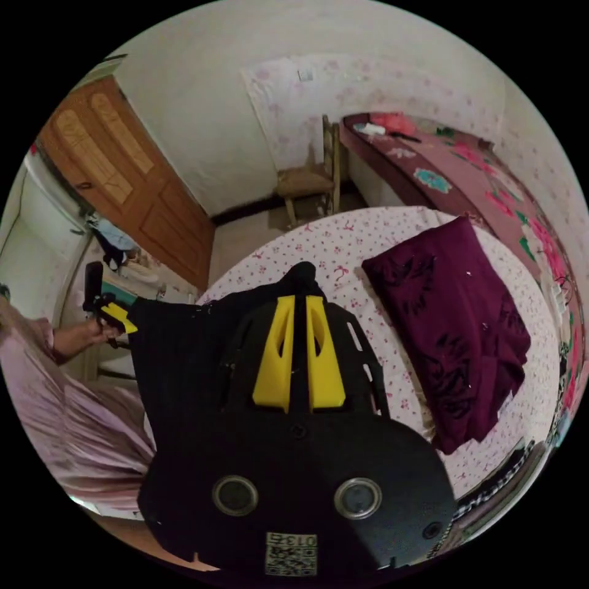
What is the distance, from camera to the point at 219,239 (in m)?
1.902

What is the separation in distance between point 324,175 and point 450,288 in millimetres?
1327

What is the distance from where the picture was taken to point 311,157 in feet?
4.012

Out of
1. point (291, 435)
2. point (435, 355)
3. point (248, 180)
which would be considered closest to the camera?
point (291, 435)

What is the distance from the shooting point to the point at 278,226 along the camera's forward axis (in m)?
1.799

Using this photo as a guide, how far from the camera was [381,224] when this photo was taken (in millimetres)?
360

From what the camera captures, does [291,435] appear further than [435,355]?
No

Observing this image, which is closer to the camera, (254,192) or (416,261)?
(416,261)

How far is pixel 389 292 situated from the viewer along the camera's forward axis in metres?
0.272

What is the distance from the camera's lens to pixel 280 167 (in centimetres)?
131.9

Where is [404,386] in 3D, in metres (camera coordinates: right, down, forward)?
(0.188, 0.150, 0.243)

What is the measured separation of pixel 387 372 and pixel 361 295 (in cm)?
15.1

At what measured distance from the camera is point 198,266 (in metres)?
1.515

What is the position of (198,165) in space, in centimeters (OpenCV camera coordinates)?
(-91.0, -124.4, 117.1)

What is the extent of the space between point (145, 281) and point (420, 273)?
108.0 centimetres

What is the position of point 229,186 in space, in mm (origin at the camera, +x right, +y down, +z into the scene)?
(-689, -1165, 1482)

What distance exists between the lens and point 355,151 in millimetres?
922

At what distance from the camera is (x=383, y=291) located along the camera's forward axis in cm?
28.8

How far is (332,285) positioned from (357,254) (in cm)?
9.1

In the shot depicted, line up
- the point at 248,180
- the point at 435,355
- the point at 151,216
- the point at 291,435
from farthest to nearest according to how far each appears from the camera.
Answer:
the point at 248,180 → the point at 151,216 → the point at 435,355 → the point at 291,435

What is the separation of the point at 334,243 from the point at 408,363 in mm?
286

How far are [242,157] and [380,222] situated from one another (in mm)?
1527

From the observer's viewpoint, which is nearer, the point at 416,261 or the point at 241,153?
the point at 416,261
